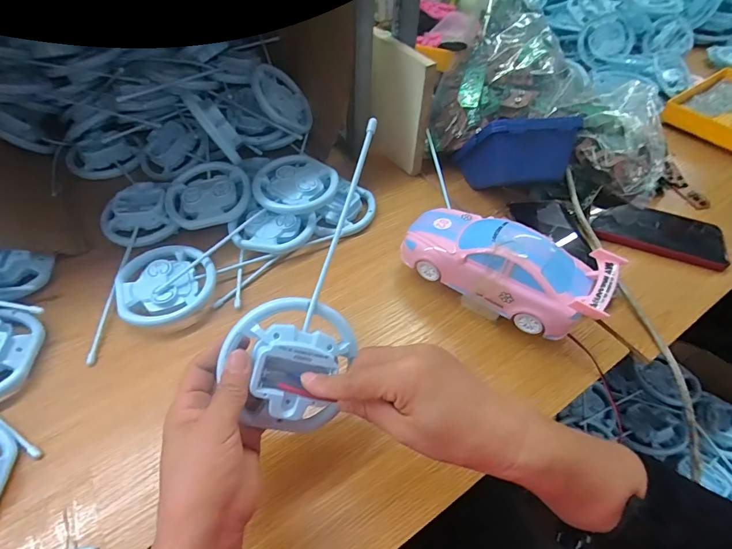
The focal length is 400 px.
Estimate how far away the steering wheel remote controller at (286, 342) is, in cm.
29.7
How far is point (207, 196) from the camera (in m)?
0.505
